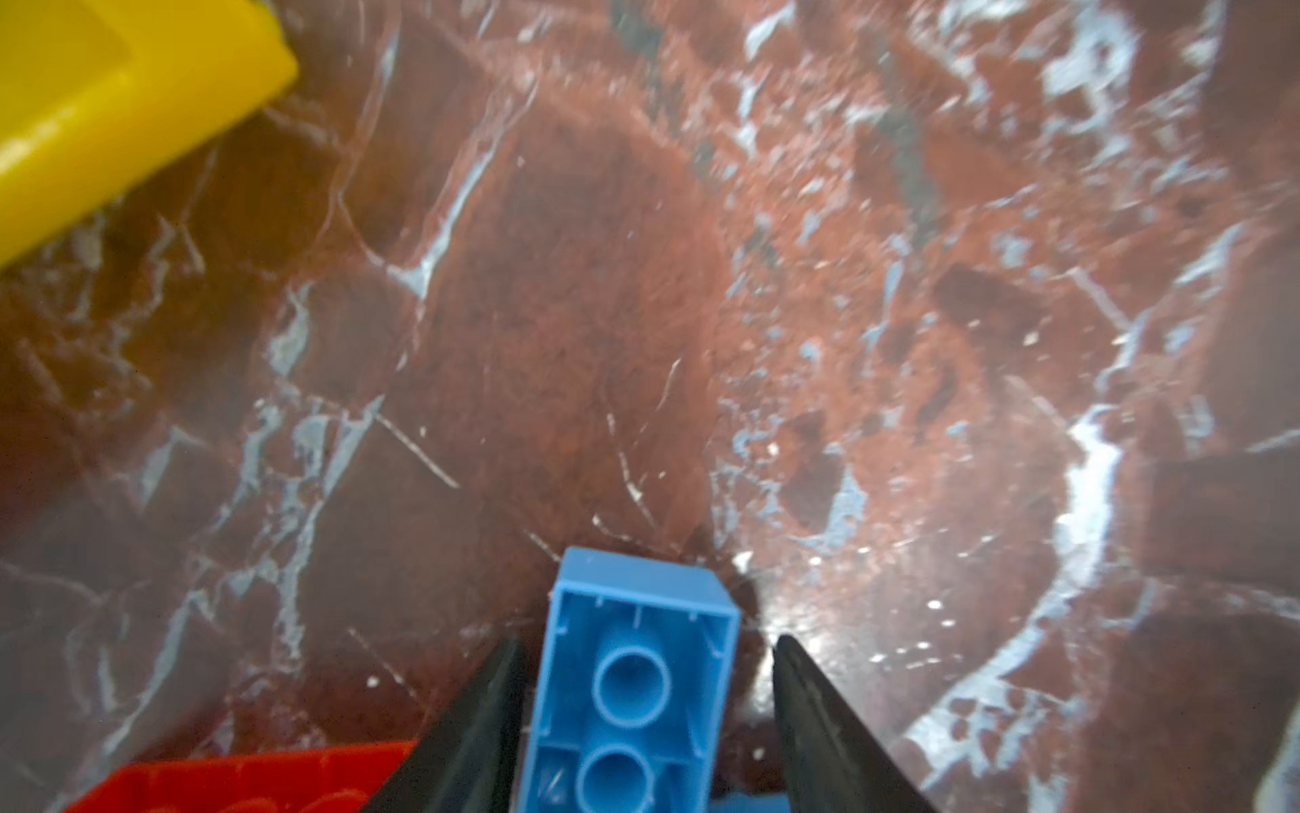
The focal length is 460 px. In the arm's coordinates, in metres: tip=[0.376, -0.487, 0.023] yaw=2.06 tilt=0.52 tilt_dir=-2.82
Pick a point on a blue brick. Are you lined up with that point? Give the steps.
Blue brick: pixel (643, 628)
Going straight down, the gripper lands at: (647, 661)
Offset right in the image ≈ -0.001 m
Offset up in the image ≈ 0.012 m
Image right, in the arm's axes = (cos(yaw), sin(yaw)) = (cos(2.06), sin(2.06)) = (-0.470, 0.883)
Image up, in the arm's axes = (-sin(yaw), cos(yaw)) = (-0.883, -0.470)
Move = offset right * image right + offset up * image up = -0.001 * (-0.470, 0.883) + 0.012 * (-0.883, -0.470) = (-0.010, -0.007) m
New position = tip + move = (0.376, -0.487) + (-0.010, -0.007) = (0.366, -0.494) m
Length of the move = sqrt((-0.010)^2 + (-0.007)^2) = 0.012 m
Lined up (within 0.02 m)? 0.012 < 0.02, so yes
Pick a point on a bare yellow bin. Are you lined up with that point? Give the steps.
Bare yellow bin: pixel (128, 80)
Going straight down, the gripper lands at: (647, 661)
Offset right in the image ≈ -0.072 m
Offset up in the image ≈ 0.089 m
Image right, in the arm's axes = (cos(yaw), sin(yaw)) = (cos(2.06), sin(2.06)) = (-0.470, 0.883)
Image up, in the arm's axes = (-sin(yaw), cos(yaw)) = (-0.883, -0.470)
Move = offset right * image right + offset up * image up = -0.072 * (-0.470, 0.883) + 0.089 * (-0.883, -0.470) = (-0.045, -0.105) m
New position = tip + move = (0.376, -0.487) + (-0.045, -0.105) = (0.331, -0.592) m
Length of the move = sqrt((-0.045)^2 + (-0.105)^2) = 0.114 m
Lined up (within 0.02 m)? 0.114 >= 0.02, so no
